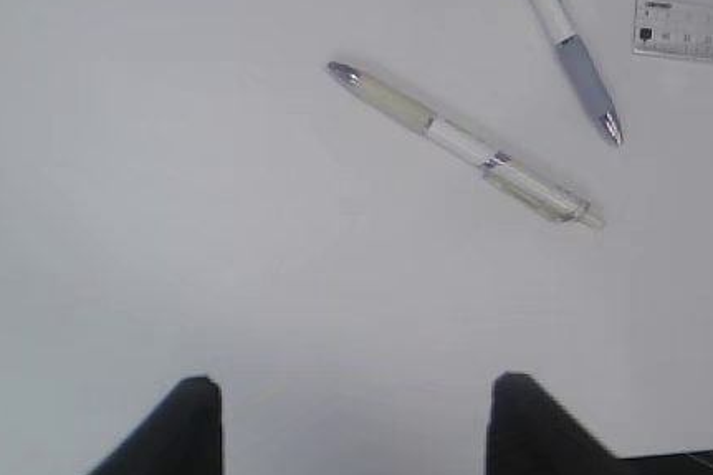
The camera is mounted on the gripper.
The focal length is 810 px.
Operator: Gripper-to-ruler @ [675, 27] alignment offset, please. Report lengths in mm. No need to be exact. Leave out the unit. Use signs: + is right and up.
Robot: 159, 17
